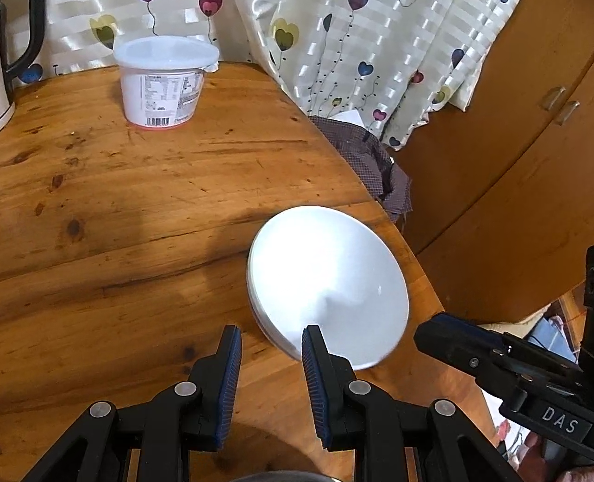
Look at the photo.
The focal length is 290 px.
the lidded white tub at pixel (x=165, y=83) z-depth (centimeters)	23
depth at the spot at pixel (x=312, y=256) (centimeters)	19
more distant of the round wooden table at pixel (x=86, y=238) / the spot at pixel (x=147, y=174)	spot at pixel (x=147, y=174)
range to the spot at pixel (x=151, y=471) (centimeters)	4
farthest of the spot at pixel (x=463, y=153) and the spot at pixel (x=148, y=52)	spot at pixel (x=463, y=153)
